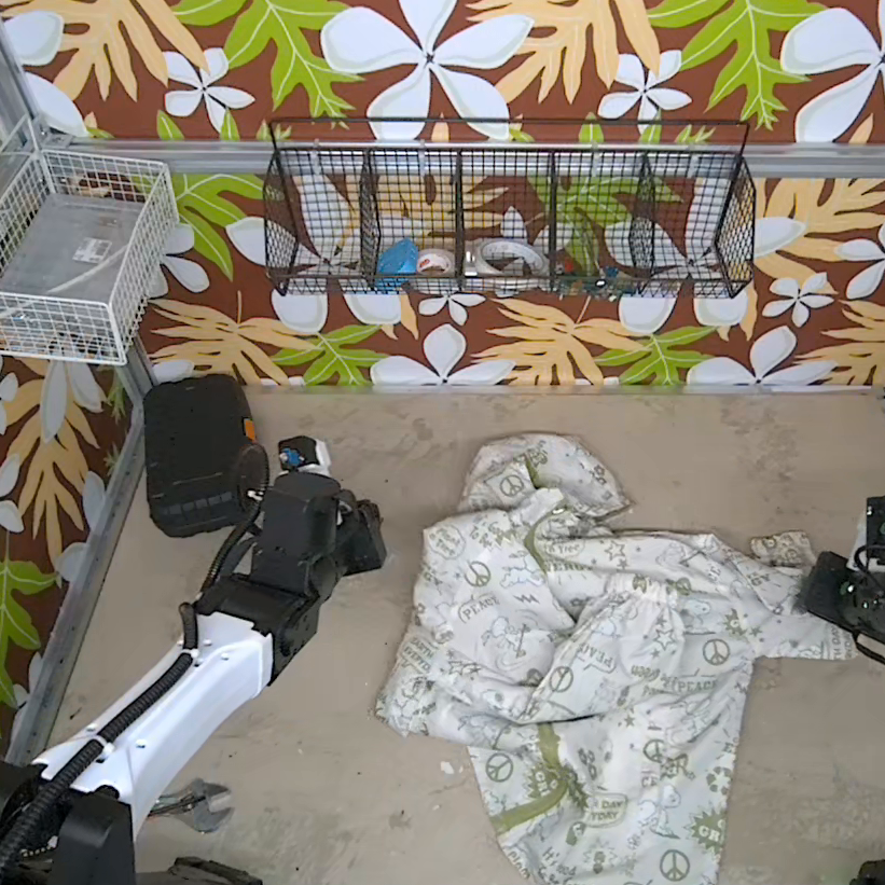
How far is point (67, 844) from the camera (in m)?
0.41
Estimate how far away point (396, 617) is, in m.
0.97
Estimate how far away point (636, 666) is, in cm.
85.4
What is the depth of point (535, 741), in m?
0.81
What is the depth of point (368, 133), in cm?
94.5
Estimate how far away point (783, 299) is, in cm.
114.5
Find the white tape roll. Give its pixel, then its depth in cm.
(535, 259), 99.2 cm
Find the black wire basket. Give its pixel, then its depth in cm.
(465, 204), 99.1 cm
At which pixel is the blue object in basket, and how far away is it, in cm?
(399, 257), 94.5 cm
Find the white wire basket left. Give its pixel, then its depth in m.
(55, 247), 0.877 m
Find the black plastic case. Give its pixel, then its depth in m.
(202, 461), 1.065 m
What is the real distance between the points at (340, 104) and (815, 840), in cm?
96.6
